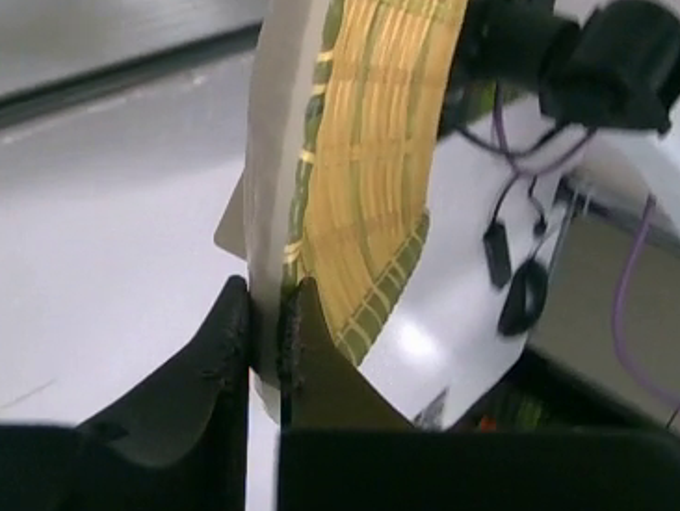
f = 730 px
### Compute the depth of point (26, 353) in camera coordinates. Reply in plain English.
Approximately 357 millimetres.

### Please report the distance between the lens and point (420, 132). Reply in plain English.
Looks like 251 millimetres.

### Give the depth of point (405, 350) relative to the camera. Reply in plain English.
The depth is 746 millimetres.

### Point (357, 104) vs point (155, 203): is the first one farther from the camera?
no

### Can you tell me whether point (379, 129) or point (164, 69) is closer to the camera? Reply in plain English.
Point (379, 129), by the look of it.

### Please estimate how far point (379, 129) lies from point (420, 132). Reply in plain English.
Best guess: 36 millimetres.

